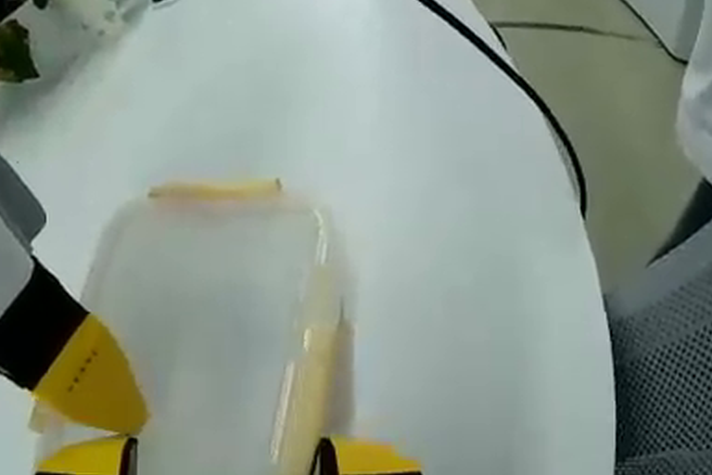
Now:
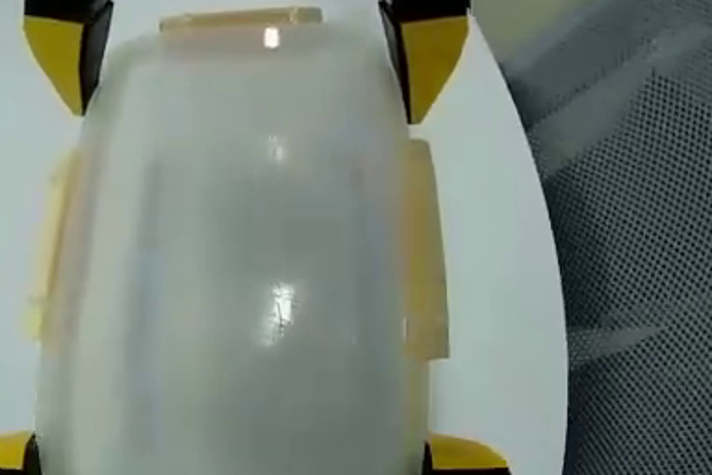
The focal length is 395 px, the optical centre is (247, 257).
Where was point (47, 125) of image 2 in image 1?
hidden
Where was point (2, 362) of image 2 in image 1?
out of view
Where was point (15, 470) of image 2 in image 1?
on the gripper
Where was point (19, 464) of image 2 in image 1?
on the gripper
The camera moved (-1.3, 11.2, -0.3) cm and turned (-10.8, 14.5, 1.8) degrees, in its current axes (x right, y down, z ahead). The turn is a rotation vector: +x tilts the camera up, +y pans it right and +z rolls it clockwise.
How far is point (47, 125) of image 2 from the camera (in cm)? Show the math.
Match in image 1: hidden, so can't triangulate
Depth by eye ≈ 22.2 cm
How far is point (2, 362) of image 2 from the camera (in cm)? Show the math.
Match in image 1: out of view, so can't triangulate
Depth by eye ≈ 18.3 cm
